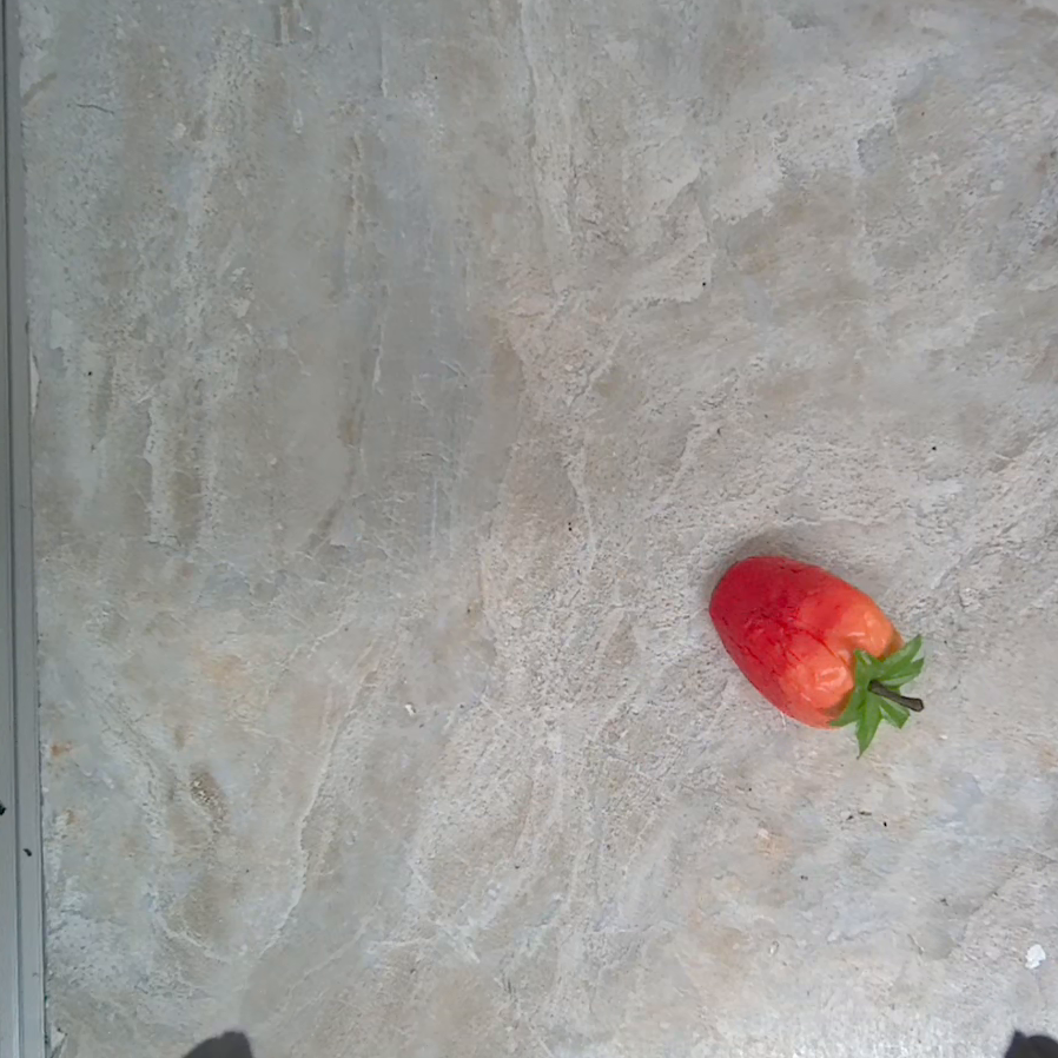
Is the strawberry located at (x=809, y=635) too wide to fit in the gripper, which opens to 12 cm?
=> nope
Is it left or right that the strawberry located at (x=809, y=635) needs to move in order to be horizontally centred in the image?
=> left
